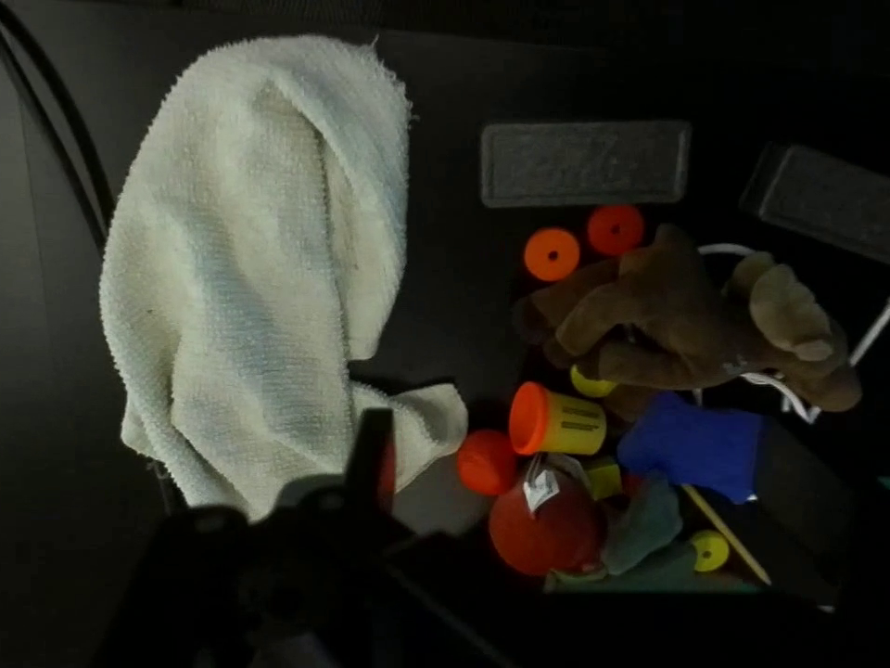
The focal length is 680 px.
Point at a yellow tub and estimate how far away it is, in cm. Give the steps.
Pixel: (565, 422)
Opposite edges: (508, 418), (605, 418)
Span in pixels = 605 - 508 = 97 px
Physical span ≈ 6.6 cm
Depth = focal length · physical span / span in pixels = 680 · 6.6 / 97 = 46.3 cm
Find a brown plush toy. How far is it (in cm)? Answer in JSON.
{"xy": [687, 326], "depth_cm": 38.7}
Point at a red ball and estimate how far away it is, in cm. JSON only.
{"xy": [543, 525], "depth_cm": 46.1}
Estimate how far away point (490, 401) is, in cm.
49.5
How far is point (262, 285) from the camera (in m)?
0.42
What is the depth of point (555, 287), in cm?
43.8
